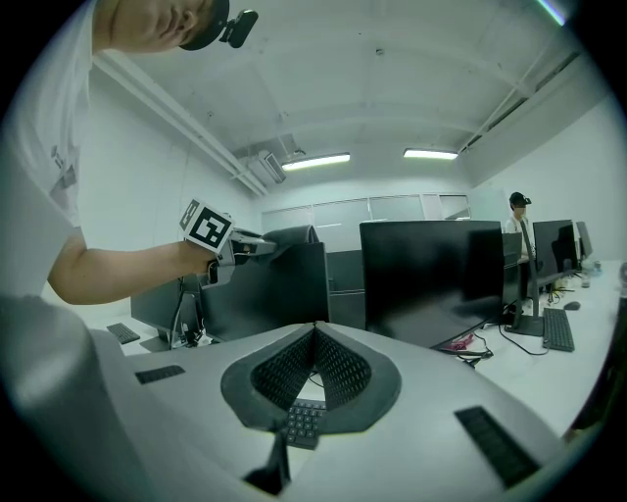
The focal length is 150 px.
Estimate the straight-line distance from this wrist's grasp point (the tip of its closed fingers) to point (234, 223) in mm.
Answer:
204

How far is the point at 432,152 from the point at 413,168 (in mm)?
875

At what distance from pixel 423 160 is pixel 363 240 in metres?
4.034

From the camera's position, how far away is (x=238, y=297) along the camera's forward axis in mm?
413

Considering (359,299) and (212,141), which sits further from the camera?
(212,141)

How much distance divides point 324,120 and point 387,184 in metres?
1.795

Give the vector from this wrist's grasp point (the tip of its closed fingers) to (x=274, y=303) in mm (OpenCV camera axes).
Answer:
(-96, 84, 258)

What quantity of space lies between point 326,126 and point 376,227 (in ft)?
10.084

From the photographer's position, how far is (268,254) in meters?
0.335

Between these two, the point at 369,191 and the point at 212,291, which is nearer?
the point at 212,291

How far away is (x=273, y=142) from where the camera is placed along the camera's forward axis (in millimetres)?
2570

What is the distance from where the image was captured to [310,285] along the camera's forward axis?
334mm

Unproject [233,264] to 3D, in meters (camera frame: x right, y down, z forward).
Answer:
(-0.147, 0.025, 0.250)

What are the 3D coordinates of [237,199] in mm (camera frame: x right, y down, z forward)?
(-1585, -1043, 2768)

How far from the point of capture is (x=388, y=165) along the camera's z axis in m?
2.857

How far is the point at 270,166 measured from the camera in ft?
8.556

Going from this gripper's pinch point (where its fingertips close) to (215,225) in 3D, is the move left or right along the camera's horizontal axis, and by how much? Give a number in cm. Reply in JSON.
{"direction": "left", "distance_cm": 15.3}

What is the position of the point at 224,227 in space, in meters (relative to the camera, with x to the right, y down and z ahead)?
(-0.148, -0.037, 0.222)

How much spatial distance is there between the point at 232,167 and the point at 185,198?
1009 mm

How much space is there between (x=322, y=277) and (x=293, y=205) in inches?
119.45

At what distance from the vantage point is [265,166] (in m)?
2.583

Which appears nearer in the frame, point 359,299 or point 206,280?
point 206,280

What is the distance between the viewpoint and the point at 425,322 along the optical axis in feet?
1.009

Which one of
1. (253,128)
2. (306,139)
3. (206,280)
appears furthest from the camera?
(306,139)

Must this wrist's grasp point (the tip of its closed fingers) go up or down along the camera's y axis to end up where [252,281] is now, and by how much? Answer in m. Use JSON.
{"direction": "down", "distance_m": 0.036}

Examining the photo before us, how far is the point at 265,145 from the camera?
2612mm

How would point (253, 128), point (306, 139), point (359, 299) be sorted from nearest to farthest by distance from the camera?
1. point (359, 299)
2. point (253, 128)
3. point (306, 139)
